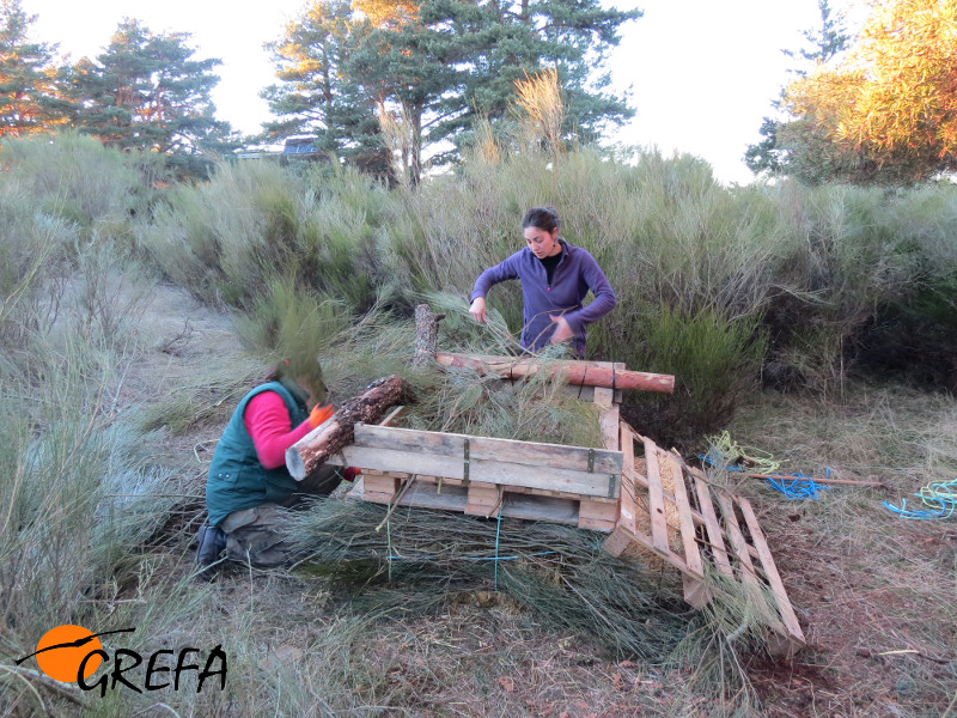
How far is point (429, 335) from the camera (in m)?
3.656
